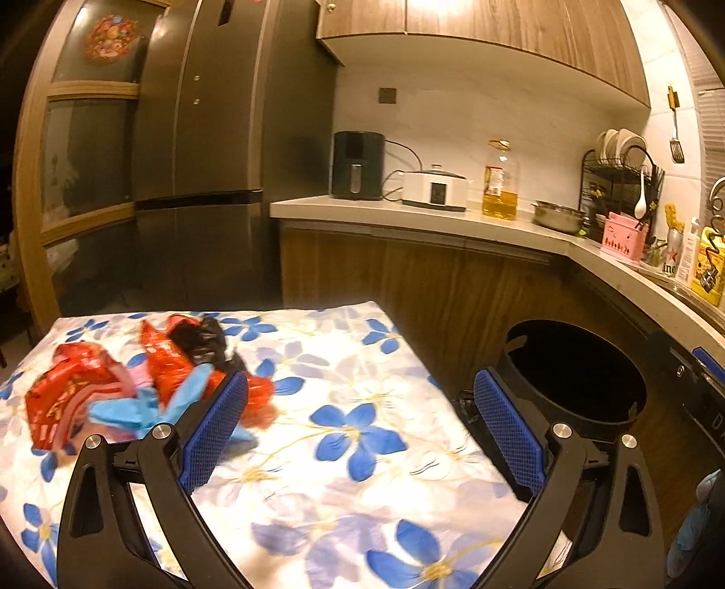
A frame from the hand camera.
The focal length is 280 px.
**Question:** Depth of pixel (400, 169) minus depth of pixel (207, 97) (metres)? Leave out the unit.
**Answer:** 0.587

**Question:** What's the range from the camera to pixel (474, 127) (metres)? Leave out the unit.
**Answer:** 1.076

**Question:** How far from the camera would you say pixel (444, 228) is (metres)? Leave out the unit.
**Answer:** 0.779

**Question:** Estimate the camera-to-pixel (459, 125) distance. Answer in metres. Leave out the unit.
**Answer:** 1.092

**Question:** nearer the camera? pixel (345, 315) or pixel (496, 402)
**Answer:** pixel (496, 402)

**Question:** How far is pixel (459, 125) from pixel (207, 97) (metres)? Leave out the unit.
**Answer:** 1.084

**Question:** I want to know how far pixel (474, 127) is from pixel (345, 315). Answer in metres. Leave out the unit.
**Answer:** 1.155

